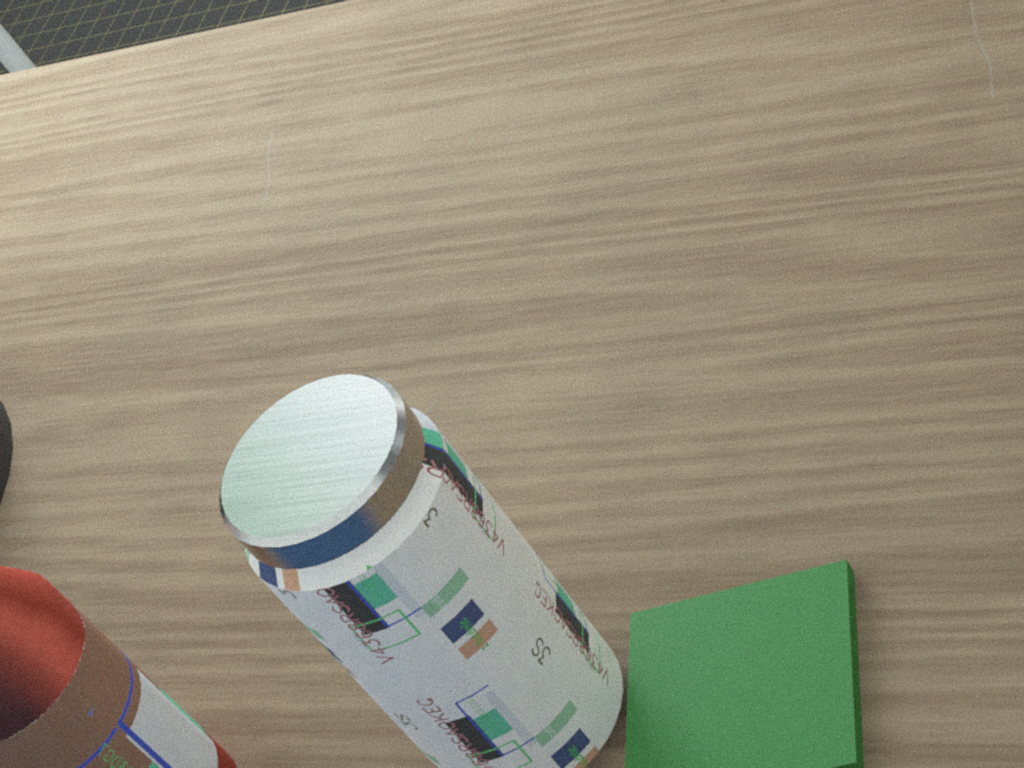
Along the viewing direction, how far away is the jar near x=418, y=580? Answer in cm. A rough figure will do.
About 63 cm.
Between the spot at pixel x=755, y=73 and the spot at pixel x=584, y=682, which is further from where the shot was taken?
The spot at pixel x=755, y=73.
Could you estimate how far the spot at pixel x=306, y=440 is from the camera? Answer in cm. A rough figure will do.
About 64 cm.
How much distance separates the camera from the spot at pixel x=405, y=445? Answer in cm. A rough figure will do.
About 62 cm.
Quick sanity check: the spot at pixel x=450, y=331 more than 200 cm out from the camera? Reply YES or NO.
NO.
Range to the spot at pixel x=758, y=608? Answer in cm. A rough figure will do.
About 71 cm.
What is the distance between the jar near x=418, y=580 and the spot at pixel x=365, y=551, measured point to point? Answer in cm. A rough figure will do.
About 2 cm.
